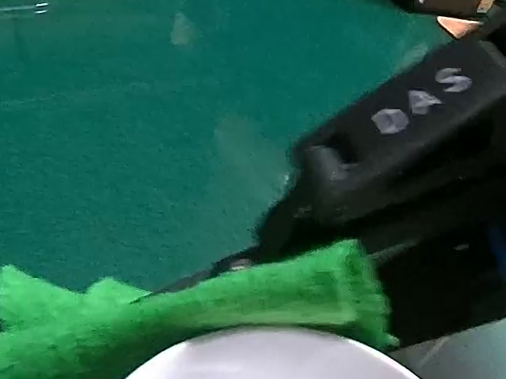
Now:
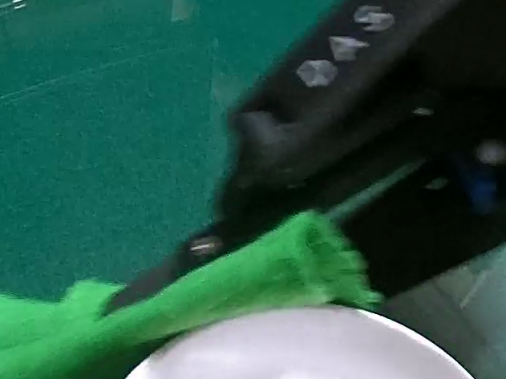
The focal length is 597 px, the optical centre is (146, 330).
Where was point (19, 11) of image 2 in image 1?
[41, 16]
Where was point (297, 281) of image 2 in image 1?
moved
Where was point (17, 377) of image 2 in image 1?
moved
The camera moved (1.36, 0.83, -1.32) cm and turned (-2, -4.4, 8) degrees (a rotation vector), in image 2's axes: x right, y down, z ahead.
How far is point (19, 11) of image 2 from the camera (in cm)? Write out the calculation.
Same point in image 1: (41, 16)
Lens distortion: too large to triangulate
Depth by eye ≈ 32.3 cm
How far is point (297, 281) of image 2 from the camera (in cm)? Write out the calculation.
Same point in image 1: it moved, so can't triangulate
Depth by eye ≈ 12.5 cm
